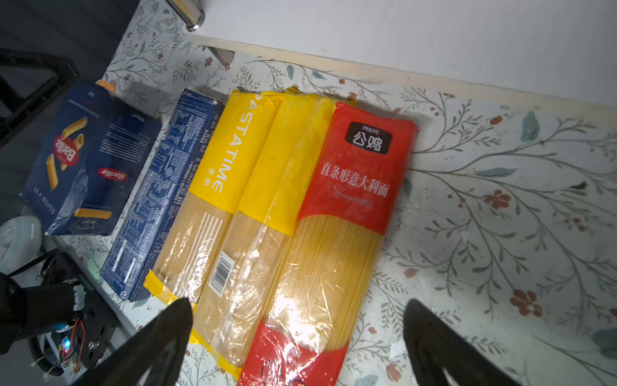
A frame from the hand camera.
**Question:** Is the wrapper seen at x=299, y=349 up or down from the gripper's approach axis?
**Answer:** down

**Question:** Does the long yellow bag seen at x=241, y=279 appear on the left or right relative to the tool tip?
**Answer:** left

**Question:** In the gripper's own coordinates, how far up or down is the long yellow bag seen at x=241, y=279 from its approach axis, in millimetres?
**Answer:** down by 88 millimetres

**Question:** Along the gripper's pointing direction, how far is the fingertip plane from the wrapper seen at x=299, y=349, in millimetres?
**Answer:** around 49 millimetres

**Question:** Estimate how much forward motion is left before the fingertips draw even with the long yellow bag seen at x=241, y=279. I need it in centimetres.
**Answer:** around 9.8 centimetres

